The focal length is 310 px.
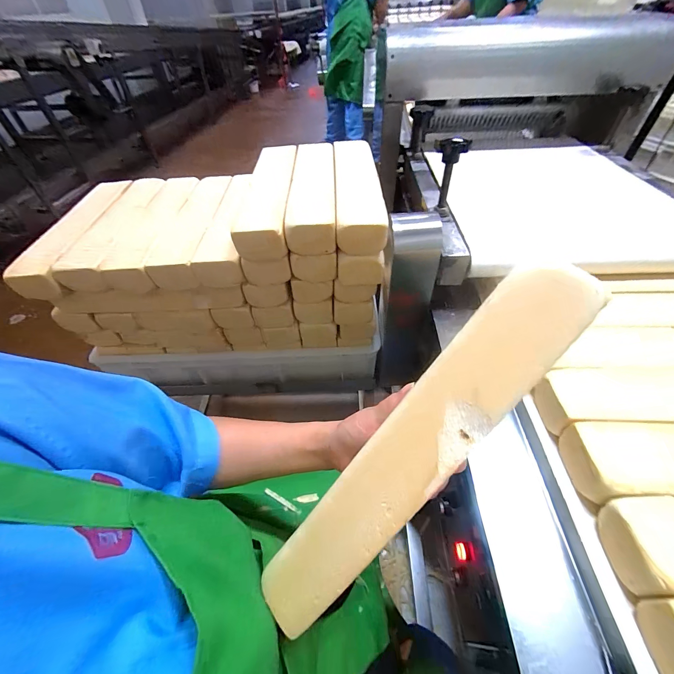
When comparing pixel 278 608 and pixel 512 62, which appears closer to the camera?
pixel 278 608

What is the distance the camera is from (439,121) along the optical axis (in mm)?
945

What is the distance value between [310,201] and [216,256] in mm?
370

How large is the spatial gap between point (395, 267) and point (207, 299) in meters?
0.471

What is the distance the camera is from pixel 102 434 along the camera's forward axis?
258mm

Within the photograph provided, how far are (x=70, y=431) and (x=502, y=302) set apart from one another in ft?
1.075

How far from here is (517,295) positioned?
0.195 metres

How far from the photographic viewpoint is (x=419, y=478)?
225 mm

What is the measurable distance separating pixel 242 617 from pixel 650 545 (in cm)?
35.5

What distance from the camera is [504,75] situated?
768 mm

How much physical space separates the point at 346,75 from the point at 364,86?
15.1 centimetres

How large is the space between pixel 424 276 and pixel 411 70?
52.1cm

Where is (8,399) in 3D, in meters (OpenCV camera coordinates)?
(-0.221, 0.042, 0.206)

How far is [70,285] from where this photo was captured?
520 mm

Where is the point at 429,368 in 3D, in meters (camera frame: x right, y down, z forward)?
(0.067, 0.023, 0.224)

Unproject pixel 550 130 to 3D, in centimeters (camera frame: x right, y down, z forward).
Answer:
(67.3, -65.3, 96.9)

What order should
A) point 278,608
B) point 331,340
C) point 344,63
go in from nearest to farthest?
point 278,608 < point 331,340 < point 344,63

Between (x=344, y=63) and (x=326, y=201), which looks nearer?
(x=326, y=201)

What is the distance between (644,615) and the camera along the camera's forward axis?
276 millimetres

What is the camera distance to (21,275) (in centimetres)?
48.6

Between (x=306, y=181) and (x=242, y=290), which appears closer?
(x=242, y=290)

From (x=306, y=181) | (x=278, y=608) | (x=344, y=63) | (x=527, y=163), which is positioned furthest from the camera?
(x=344, y=63)

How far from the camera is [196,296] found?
0.552m
